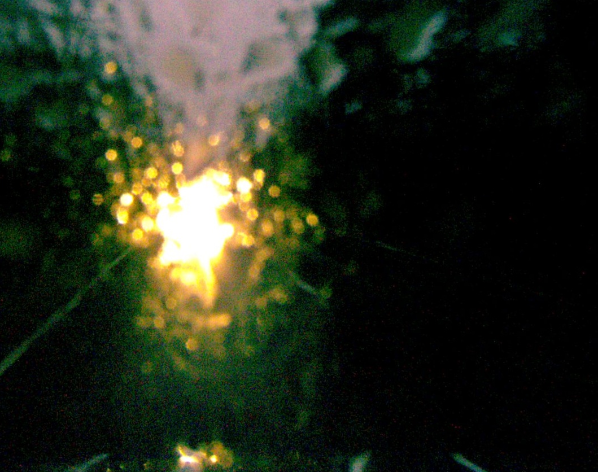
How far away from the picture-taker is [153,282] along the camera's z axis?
29.1 feet

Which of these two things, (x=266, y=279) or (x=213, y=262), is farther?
(x=213, y=262)

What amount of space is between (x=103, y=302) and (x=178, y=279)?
1.99 m

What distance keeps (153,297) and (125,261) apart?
4.33 m

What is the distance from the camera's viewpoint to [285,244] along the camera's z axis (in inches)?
583

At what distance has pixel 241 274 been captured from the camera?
9.64 m

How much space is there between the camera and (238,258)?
39.2 ft

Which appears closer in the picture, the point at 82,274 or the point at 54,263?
the point at 82,274

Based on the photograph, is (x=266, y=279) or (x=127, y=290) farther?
(x=266, y=279)

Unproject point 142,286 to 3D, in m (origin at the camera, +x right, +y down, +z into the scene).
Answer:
(-2.61, 0.87, 8.46)

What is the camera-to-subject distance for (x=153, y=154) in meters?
73.9

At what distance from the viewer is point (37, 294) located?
8.26m

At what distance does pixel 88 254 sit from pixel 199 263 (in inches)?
169

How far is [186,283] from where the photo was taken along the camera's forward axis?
8.91m

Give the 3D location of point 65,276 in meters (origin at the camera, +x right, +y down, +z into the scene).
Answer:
(-4.75, 0.88, 10.01)

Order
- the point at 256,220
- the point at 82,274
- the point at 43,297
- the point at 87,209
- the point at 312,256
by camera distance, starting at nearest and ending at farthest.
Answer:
the point at 43,297 < the point at 82,274 < the point at 312,256 < the point at 256,220 < the point at 87,209

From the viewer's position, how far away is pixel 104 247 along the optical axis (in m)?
15.0

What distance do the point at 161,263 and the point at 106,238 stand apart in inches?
298

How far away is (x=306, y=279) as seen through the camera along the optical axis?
9398 millimetres

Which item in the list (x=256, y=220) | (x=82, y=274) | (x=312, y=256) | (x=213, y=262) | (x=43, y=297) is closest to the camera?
(x=43, y=297)

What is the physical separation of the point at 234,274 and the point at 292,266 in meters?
1.44

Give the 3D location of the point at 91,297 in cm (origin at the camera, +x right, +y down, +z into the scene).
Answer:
(-320, 98, 768)

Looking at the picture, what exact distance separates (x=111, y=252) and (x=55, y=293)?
533 centimetres
